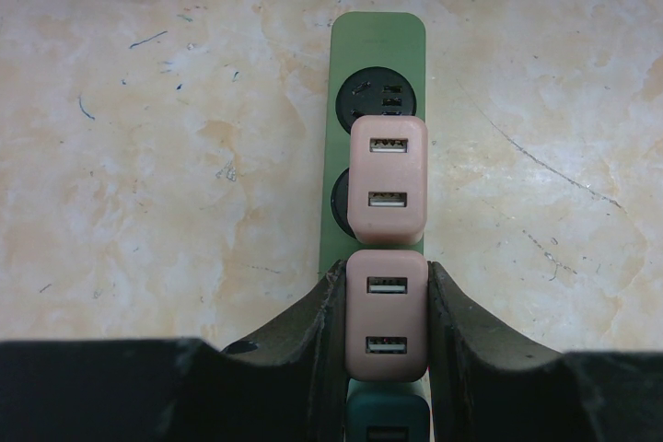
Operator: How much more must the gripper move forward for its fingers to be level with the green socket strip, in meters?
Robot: 0.107
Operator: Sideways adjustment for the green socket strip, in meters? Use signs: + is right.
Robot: -0.005
